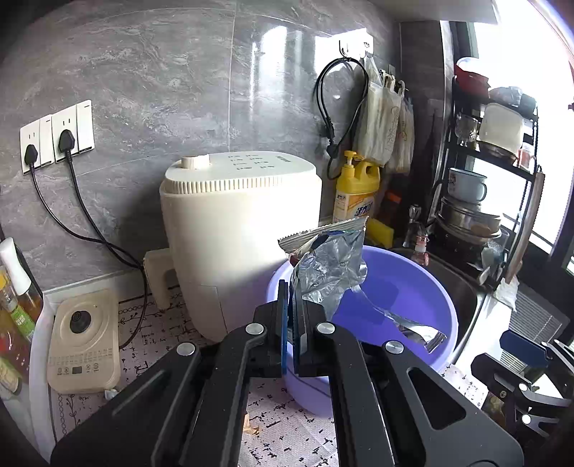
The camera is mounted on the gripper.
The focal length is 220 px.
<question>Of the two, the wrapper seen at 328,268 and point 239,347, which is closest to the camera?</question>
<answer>Point 239,347</answer>
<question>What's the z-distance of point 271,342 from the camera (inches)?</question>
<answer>3.1 in</answer>
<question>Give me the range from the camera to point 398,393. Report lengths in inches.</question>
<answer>1.8 in</answer>
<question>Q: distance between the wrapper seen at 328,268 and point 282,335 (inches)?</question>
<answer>1.7 in</answer>
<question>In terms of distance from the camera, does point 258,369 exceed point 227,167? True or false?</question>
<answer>False</answer>
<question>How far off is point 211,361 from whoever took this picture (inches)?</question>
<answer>2.6 in</answer>
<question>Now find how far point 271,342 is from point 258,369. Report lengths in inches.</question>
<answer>0.5 in</answer>
